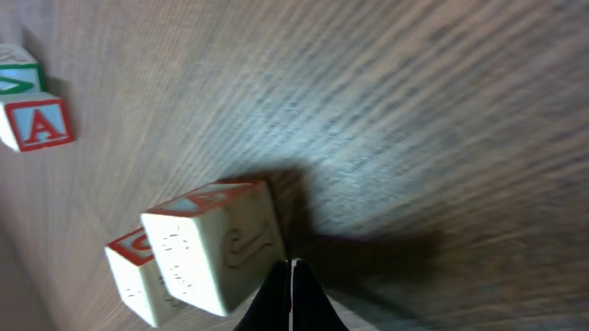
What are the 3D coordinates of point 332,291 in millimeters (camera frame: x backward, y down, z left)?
(-96, 41, -13)

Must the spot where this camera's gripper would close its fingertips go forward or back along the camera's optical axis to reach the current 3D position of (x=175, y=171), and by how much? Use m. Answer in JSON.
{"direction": "forward", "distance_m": 0.037}

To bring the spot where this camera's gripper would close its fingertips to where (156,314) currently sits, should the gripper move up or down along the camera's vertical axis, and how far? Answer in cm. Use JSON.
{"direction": "down", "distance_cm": 2.5}

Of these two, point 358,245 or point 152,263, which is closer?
point 358,245

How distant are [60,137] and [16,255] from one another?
26.09 inches

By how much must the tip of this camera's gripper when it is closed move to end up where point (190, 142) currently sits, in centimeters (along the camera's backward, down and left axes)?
(-2.4, -4.4, 4.0)

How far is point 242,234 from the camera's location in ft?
0.293

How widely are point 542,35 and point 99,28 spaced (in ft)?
0.527

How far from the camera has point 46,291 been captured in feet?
1.687

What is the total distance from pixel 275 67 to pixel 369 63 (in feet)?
0.090

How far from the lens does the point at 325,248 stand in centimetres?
9.2

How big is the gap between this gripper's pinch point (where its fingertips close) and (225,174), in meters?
0.043

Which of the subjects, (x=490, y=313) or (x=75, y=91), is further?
(x=75, y=91)

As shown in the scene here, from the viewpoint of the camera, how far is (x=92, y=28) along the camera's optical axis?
0.139 meters

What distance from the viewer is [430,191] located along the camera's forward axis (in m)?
0.068

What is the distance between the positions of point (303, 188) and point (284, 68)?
1.37 inches

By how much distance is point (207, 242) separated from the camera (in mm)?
81

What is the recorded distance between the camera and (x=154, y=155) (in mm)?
140

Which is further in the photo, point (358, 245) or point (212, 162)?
point (212, 162)

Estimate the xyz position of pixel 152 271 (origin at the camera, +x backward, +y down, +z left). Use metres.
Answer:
(-0.114, 0.041, 0.054)

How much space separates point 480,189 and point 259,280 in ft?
0.219

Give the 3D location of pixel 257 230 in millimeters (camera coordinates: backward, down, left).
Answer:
(-93, 20, 11)

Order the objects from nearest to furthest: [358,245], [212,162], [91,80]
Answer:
[358,245], [212,162], [91,80]

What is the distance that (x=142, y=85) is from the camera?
128 mm

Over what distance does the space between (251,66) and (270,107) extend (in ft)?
0.043

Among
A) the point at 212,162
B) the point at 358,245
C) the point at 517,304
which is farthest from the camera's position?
the point at 212,162

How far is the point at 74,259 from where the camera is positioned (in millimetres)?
310
